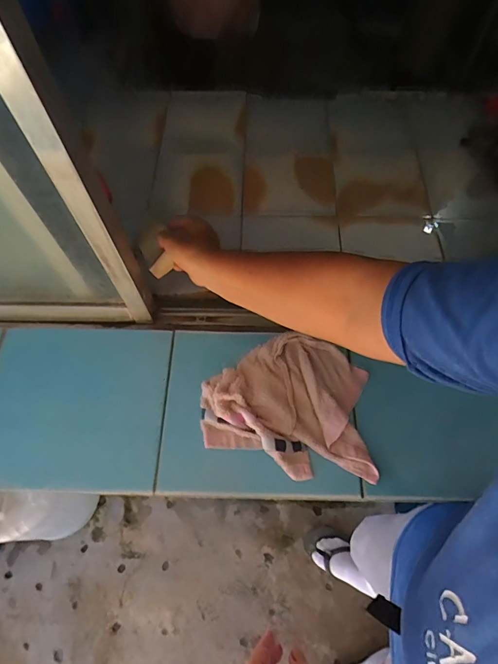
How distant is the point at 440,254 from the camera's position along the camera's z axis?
31.53 inches

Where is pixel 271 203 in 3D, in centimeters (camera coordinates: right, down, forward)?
(4.8, -27.2, 82.0)

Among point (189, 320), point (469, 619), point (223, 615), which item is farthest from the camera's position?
point (223, 615)

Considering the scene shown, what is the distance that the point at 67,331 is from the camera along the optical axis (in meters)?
0.662

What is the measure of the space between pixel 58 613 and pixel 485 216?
5.478 ft

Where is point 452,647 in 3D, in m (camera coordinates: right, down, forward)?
(0.158, 0.245, 0.299)

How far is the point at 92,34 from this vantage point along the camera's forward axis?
111.6cm

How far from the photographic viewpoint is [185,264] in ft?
1.936

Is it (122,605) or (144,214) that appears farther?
(122,605)

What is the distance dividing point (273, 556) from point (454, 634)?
1.157 meters

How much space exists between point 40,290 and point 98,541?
3.555 feet

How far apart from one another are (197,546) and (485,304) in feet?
4.425

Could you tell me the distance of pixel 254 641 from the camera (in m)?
1.223

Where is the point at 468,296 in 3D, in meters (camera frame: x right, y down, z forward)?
(0.157, -0.025, 0.276)

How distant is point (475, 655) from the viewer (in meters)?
0.273

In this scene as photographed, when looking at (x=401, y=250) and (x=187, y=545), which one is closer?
(x=401, y=250)

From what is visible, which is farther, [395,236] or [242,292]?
[395,236]

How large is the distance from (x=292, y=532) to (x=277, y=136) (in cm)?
124.3

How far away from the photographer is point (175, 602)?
127.2cm

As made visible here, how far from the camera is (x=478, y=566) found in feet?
0.936

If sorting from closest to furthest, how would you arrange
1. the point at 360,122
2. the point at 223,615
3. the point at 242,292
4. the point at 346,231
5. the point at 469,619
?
the point at 469,619 → the point at 242,292 → the point at 346,231 → the point at 360,122 → the point at 223,615

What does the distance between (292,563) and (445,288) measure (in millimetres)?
1305

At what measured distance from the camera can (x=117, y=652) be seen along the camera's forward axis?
1.211 meters
